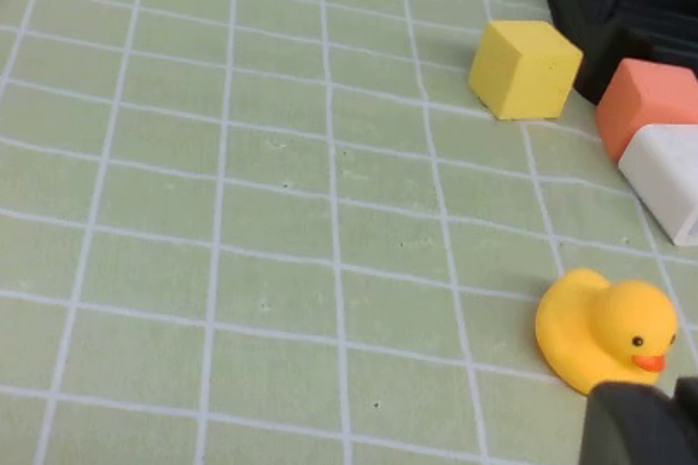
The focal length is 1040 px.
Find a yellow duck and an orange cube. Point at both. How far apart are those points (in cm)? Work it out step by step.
Yellow duck: pixel (603, 331), depth ≈ 36.9 cm
Orange cube: pixel (647, 94), depth ≈ 48.8 cm
Gap across the image ≈ 11.2 cm
Depth gap = 48.8 − 36.9 = 11.9 cm
Distance = √(gap across the image² + depth gap²) = √(11.2² + 11.9²) = 16.3 cm
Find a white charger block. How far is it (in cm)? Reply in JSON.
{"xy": [697, 184], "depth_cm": 45.4}
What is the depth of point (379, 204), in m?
0.44
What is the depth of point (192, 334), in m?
0.36
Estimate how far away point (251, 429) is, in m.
0.34
